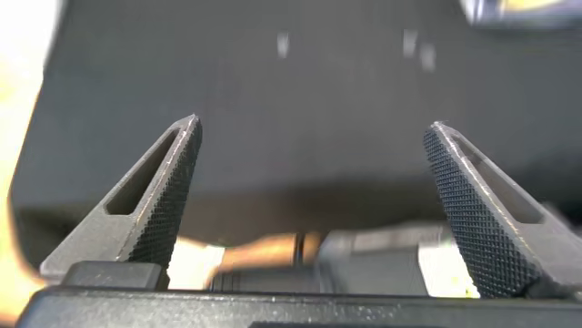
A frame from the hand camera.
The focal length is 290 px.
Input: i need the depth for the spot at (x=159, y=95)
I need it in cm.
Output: 42.9 centimeters.
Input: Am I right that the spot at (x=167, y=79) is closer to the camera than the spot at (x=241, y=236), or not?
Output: No.
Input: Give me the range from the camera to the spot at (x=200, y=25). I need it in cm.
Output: 51.3 centimeters.
